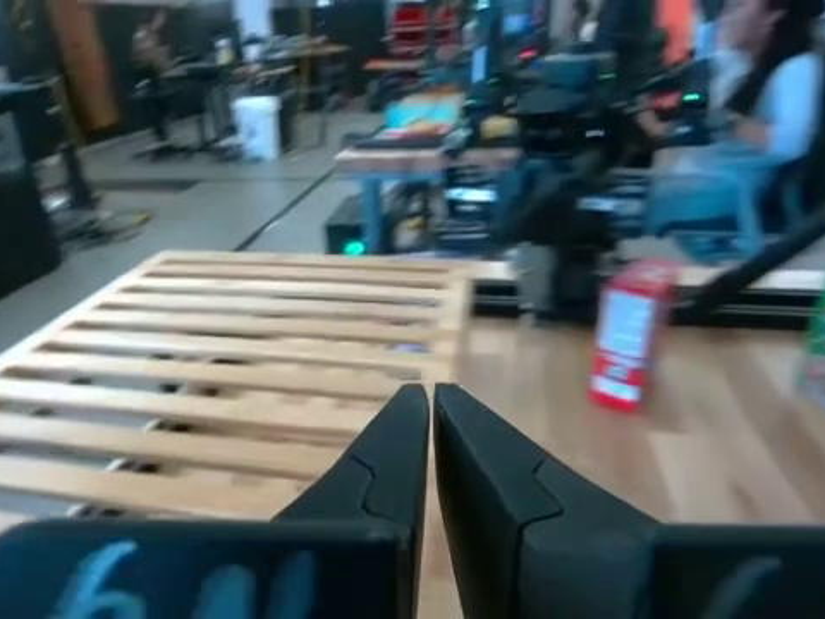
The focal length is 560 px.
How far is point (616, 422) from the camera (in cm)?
49.7
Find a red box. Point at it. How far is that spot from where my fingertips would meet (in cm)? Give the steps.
Where the fingertips would meet: at (435, 411), depth ≈ 11.0 cm
Red box: at (638, 294), depth ≈ 46.2 cm
Ahead = object depth − fingertip depth = 46.2 − 11.0 = 35.2 cm
Right of the fingertips ≈ 20.2 cm
Down from the fingertips ≈ -3.5 cm
Straight-line distance = √(ahead² + right² + down²) = √(35.2² + 20.2² + (-3.5)²) = 40.7 cm
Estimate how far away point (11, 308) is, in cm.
280.7
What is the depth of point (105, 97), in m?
5.357
